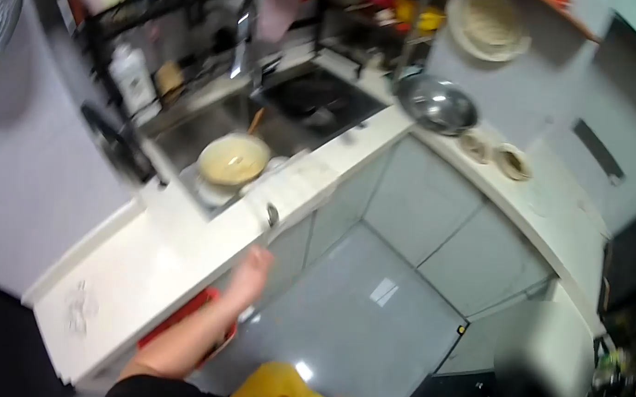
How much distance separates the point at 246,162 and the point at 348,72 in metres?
0.571

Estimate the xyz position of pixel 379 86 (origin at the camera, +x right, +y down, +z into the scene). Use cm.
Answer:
(24.6, -44.9, 105.8)

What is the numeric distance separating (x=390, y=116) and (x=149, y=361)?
0.975 meters

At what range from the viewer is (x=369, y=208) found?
5.008 ft

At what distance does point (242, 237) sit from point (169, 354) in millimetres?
372

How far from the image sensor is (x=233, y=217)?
2.221ft

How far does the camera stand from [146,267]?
589 mm

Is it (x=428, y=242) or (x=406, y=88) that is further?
(x=428, y=242)

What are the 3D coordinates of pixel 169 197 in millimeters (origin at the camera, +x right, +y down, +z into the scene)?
(-392, -12, 684)

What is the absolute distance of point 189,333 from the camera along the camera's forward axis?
355 mm

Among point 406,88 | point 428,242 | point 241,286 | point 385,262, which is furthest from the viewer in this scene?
point 385,262

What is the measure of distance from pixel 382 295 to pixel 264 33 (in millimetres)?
1379

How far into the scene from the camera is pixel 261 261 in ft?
1.608

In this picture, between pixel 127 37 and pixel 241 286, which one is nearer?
pixel 241 286

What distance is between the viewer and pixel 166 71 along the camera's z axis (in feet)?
2.174

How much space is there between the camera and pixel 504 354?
0.776 m

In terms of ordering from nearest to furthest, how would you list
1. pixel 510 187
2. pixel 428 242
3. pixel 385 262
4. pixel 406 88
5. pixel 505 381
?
pixel 505 381, pixel 510 187, pixel 406 88, pixel 428 242, pixel 385 262

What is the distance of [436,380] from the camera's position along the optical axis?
3.498 feet

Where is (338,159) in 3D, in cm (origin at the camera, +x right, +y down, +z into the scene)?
(6.1, -11.4, 81.7)

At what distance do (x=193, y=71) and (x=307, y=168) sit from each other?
0.496 meters

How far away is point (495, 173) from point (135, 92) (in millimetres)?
1175

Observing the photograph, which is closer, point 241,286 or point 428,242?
point 241,286

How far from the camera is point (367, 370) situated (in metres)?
1.382
